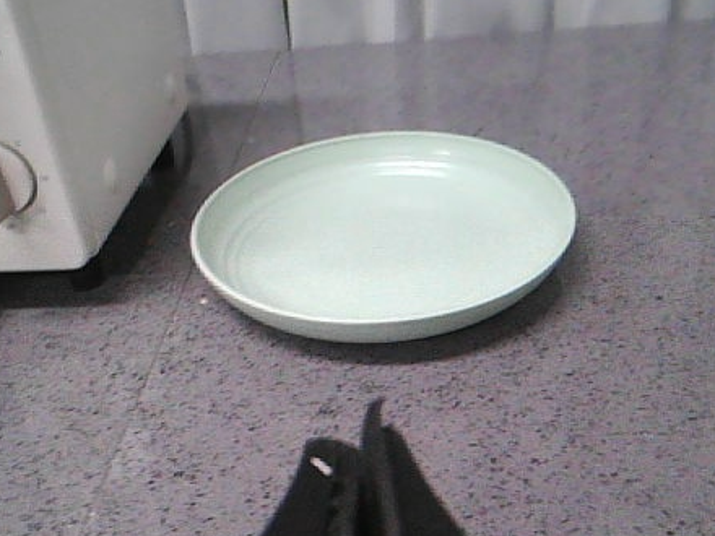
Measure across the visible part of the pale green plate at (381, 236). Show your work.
True size: about 18.6 cm
Edge pixels: (190, 237), (571, 237)
Size in the image = 571 - 190 = 381 px
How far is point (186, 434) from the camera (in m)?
0.321
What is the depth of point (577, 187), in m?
0.468
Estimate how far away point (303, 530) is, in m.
0.086
